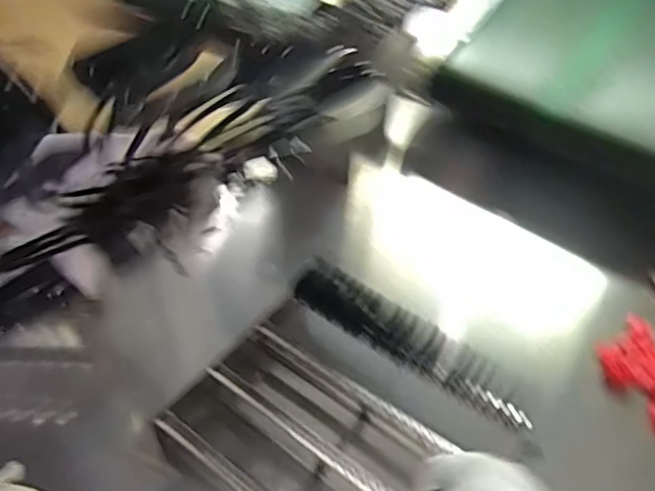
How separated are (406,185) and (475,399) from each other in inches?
17.99

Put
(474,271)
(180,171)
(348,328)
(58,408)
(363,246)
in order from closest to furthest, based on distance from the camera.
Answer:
(180,171) < (348,328) < (58,408) < (363,246) < (474,271)

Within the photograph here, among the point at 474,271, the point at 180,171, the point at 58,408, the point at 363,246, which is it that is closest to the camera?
the point at 180,171

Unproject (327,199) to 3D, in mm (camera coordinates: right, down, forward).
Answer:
(-1, -71, 926)

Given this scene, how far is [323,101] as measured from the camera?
1009 millimetres

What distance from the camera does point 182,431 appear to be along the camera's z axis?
0.599m

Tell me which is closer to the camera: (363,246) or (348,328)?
(348,328)

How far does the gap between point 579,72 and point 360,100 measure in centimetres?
40.6

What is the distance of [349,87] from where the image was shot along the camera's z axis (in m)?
0.997

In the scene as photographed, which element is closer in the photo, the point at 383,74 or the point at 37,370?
the point at 37,370

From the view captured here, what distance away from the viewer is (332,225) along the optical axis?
0.929 metres

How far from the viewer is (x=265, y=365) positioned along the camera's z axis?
2.349 feet

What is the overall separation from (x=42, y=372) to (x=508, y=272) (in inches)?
28.65

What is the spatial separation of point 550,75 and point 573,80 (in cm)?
5.3

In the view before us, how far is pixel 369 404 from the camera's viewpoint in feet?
2.095

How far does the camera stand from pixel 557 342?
1.067 m

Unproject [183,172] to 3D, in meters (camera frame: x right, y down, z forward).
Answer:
(-0.087, -0.044, 0.359)

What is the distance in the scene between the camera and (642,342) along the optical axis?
751 mm

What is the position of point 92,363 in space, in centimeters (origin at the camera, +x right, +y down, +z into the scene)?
(-31.6, 15.8, 80.0)

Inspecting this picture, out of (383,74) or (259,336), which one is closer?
(259,336)

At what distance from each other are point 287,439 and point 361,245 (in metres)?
0.360

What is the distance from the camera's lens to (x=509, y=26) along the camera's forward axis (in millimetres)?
1036

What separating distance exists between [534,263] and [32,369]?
0.759 metres
